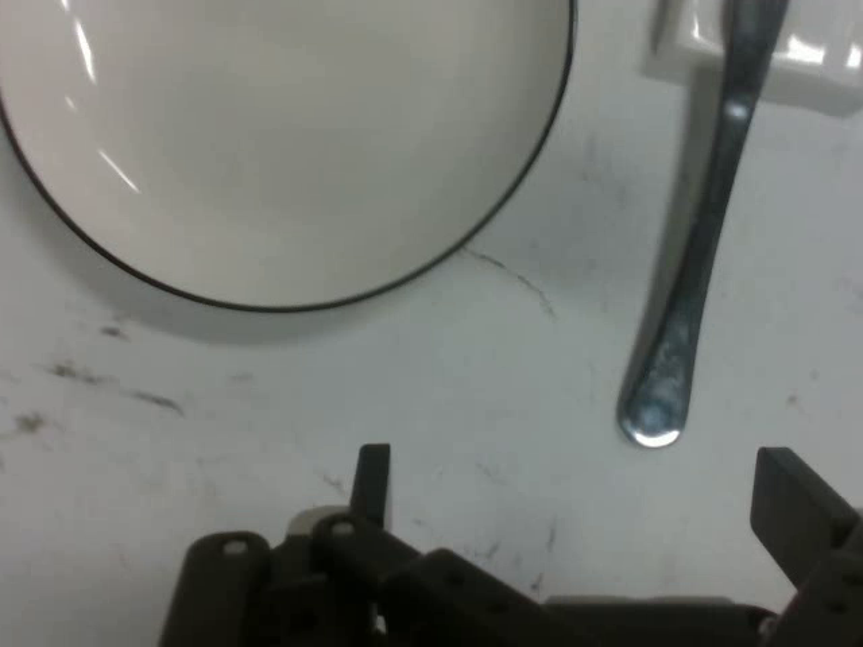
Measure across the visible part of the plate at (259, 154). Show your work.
Real span ≈ 16.4 cm
Opposite edges: (19, 155), (536, 155)
Span in the image = 536 - 19 = 517 px
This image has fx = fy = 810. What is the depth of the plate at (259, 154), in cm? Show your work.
Distance from the camera = focal length · real span / span in the image = 810 · 16.4 / 517 = 25.7 cm
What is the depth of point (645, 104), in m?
0.275
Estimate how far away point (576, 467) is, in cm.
28.3
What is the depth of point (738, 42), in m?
0.257
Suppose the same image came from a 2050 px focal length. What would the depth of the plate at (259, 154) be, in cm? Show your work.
Distance from the camera = focal length · real span / span in the image = 2050 · 16.4 / 517 = 65.0 cm
